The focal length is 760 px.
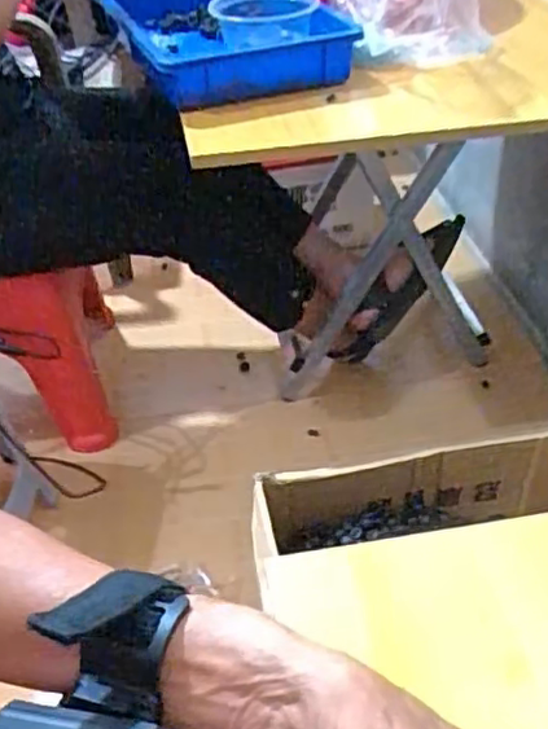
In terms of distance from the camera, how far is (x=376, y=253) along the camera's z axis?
43.70 inches

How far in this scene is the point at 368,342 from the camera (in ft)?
4.01

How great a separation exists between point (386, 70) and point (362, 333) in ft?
1.28

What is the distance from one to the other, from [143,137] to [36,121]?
0.380 ft

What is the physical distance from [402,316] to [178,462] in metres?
0.42

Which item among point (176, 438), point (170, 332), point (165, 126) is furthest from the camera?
point (170, 332)

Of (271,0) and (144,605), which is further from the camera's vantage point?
(271,0)

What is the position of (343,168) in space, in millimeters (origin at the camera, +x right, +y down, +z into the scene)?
(114, -313, 1291)

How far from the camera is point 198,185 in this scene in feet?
3.34

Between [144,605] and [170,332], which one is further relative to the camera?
[170,332]

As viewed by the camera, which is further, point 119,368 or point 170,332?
point 170,332

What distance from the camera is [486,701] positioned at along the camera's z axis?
1.131 feet

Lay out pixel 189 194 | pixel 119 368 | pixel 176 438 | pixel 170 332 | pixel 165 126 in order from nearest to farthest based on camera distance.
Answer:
pixel 165 126
pixel 189 194
pixel 176 438
pixel 119 368
pixel 170 332

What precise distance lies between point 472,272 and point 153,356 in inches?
26.84

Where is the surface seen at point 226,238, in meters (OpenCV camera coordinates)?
(-0.066, -0.169, 1.083)

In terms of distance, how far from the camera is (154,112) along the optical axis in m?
0.88

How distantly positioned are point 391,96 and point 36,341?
540 mm

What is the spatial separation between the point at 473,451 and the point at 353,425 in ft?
1.01

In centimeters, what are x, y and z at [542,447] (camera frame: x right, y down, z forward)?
(30.8, 9.6, 86.6)

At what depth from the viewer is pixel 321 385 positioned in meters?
1.23

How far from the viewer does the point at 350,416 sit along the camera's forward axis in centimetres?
117.2

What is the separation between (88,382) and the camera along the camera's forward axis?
1.19 metres

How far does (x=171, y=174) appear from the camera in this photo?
0.97 meters
